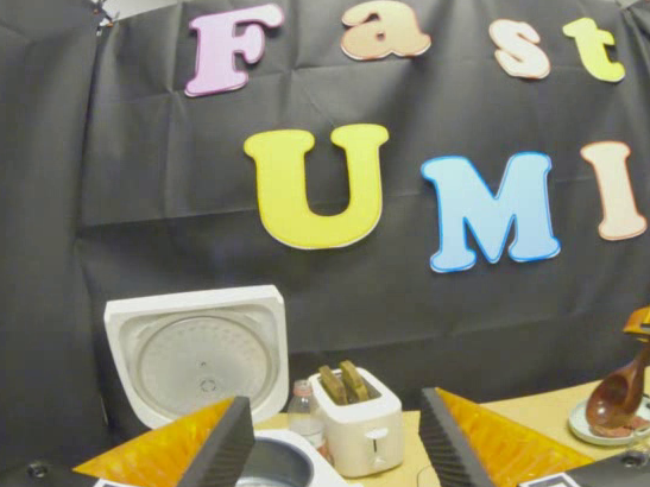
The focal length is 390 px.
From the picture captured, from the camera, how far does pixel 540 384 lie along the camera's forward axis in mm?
875

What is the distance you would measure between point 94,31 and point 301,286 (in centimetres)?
117.7

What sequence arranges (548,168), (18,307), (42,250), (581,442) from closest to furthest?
(581,442)
(18,307)
(42,250)
(548,168)

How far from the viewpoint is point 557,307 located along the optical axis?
87.3 cm

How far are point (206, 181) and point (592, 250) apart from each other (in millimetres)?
1066

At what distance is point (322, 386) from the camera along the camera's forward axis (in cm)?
73.4

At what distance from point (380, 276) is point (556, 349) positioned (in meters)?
0.560

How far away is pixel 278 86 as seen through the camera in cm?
94.1

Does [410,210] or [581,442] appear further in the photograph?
[410,210]

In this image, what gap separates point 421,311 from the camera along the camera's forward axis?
2.997 ft

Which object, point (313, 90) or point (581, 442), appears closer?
point (581, 442)

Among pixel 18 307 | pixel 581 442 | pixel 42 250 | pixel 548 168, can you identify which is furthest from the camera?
pixel 548 168

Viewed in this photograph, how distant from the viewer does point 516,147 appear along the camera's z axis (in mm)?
898

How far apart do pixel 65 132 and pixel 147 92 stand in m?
0.280

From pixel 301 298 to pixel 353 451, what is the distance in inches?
17.62

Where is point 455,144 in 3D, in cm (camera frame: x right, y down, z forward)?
(33.8, -29.0, 91.1)

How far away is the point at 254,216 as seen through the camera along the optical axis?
36.54 inches

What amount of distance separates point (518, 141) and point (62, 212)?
1259 mm

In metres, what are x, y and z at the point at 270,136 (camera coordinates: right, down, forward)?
(-0.140, -0.309, 0.922)

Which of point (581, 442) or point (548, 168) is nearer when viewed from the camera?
point (581, 442)

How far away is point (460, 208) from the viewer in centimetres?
90.8

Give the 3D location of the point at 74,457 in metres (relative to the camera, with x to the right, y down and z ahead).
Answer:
(-0.673, 0.660, 0.695)

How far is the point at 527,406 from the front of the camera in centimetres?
76.2
